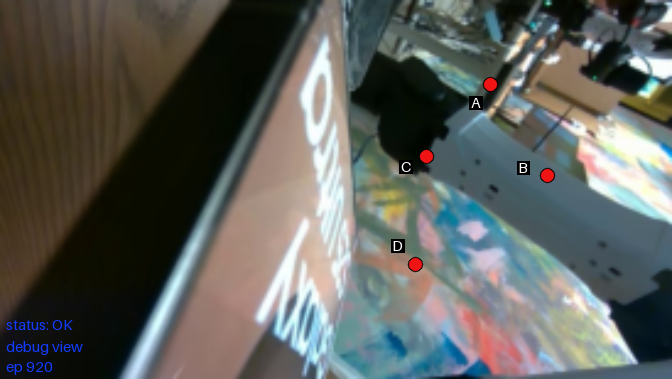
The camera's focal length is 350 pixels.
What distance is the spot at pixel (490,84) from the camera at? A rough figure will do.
1346 mm
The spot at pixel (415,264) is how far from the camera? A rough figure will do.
1040 mm
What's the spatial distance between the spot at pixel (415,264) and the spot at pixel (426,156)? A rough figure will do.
774 mm
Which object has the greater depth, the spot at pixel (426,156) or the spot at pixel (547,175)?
the spot at pixel (426,156)
